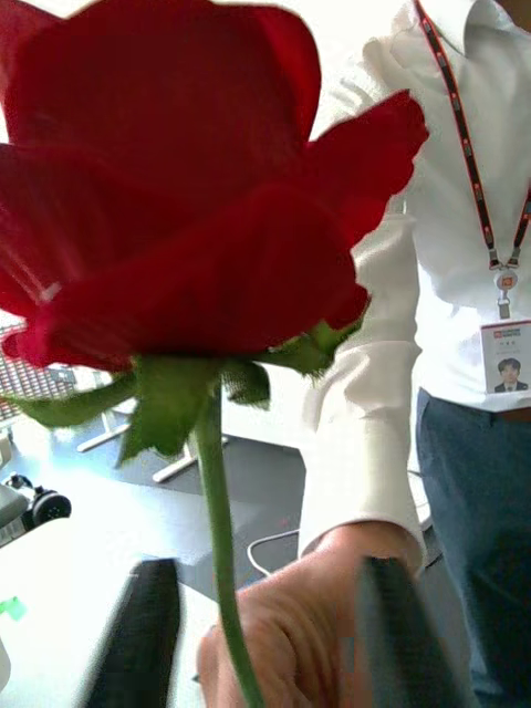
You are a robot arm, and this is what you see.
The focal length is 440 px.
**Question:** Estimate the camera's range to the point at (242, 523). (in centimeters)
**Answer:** approx. 206.0 centimeters

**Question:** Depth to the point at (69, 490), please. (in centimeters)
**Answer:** approx. 277.0 centimeters

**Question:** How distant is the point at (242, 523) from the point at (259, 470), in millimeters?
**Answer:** approx. 497 millimeters

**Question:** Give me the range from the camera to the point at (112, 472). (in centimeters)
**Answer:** approx. 290.9 centimeters

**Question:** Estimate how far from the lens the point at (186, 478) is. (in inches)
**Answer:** approx. 103.7 inches

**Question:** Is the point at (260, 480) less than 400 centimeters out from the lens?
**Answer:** yes

